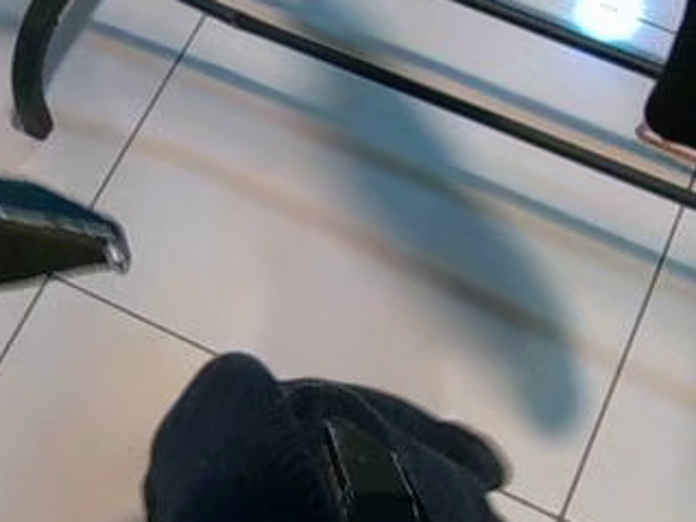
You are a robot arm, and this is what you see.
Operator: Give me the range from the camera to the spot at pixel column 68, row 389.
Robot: 0.84 m
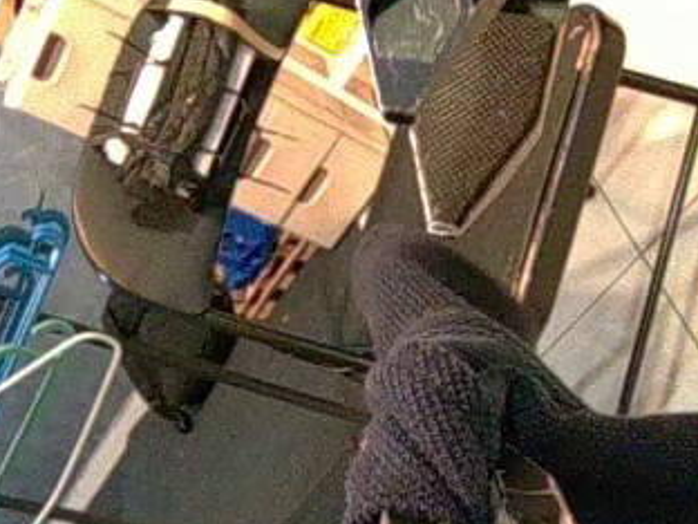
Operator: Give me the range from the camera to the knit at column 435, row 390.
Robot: 0.09 m
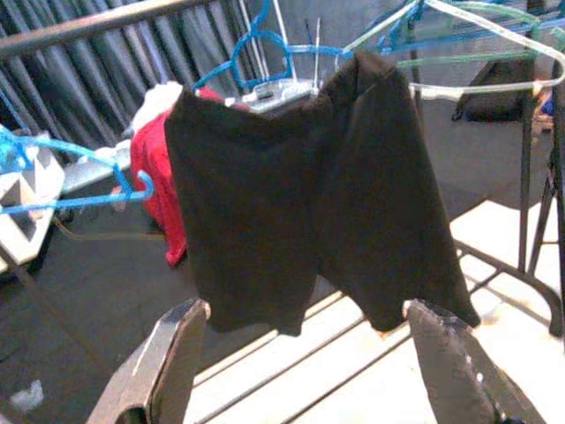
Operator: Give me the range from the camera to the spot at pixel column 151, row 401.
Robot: 0.07 m
